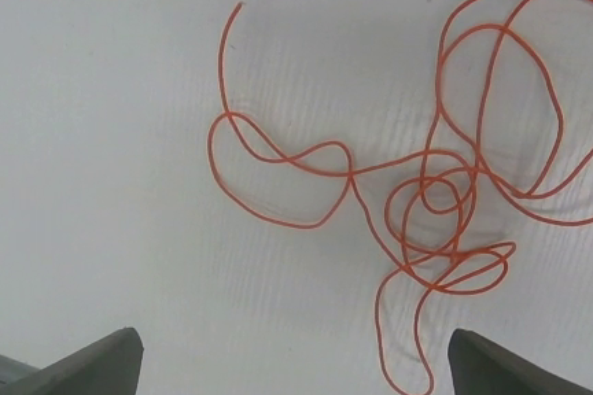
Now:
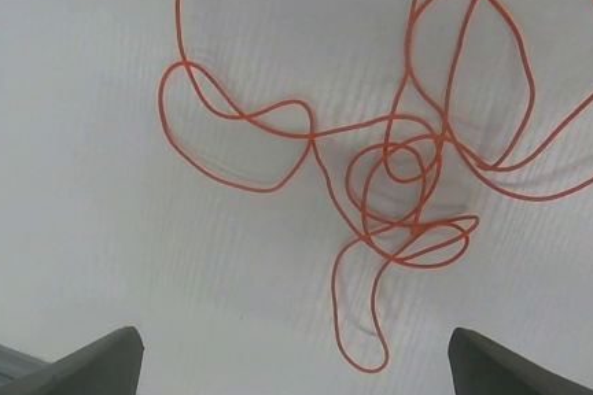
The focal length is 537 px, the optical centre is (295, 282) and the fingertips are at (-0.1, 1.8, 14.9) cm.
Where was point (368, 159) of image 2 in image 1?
[405, 193]
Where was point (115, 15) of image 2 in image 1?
[168, 75]
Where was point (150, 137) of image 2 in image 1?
[201, 182]
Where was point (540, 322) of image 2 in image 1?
[586, 346]
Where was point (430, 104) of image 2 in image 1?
[463, 138]
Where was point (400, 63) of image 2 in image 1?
[431, 102]
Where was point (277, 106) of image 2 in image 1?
[317, 148]
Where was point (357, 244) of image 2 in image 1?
[398, 274]
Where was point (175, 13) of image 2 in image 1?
[218, 70]
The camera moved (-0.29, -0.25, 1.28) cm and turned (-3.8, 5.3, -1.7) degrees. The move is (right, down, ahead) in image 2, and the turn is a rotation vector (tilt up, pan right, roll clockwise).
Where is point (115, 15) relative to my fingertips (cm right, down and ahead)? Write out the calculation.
Match in image 1: (168, 75)
Lens distortion: small
With the camera's turn undone = (168, 75) rotated by (3.8, -5.3, 1.7) degrees = (117, 22)
Disparity in y = 22 - 15 = 7 px, too small to triangulate
Depth ≈ 26.0 cm
Right of the camera ≈ -8.8 cm
Down from the camera ≈ -13.1 cm
From the fingertips = (right, down, depth) - fingertips = (-8.8, -13.1, 26.0) - (-0.1, 1.8, 14.9) = (-8.7, -14.9, 11.1) cm
Between the fingers? no
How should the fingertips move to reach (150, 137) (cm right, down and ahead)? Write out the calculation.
Match in image 1: (201, 182)
Lens distortion: small
With the camera's turn undone = (201, 182) rotated by (3.8, -5.3, 1.7) degrees = (151, 138)
Disparity in x = 151 - 150 = 1 px, too small to triangulate
Depth ≈ 27.4 cm
Right of the camera = (x - centre x) · depth / focal length = (150 - 295) · 27.4 / 537 = -7.4 cm
Down from the camera = (y - centre y) · depth / focal length = (137 - 282) · 27.4 / 537 = -7.4 cm
From the fingertips = (right, down, depth) - fingertips = (-7.4, -7.4, 27.4) - (-0.1, 1.8, 14.9) = (-7.3, -9.2, 12.5) cm
Between the fingers? no
